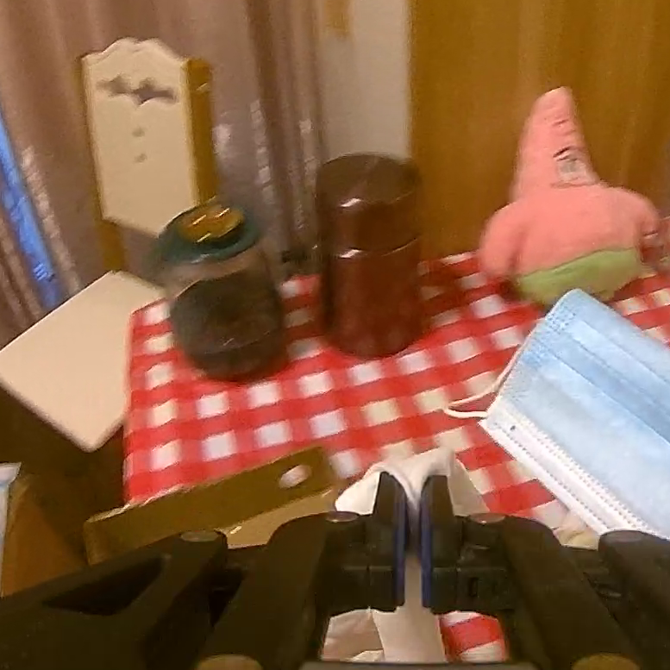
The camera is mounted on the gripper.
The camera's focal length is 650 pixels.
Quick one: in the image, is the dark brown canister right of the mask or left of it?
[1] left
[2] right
[1] left
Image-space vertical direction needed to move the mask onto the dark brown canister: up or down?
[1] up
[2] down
[1] up
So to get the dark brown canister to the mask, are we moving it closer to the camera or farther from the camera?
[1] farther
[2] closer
[2] closer
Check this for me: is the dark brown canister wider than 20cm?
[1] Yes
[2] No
[2] No
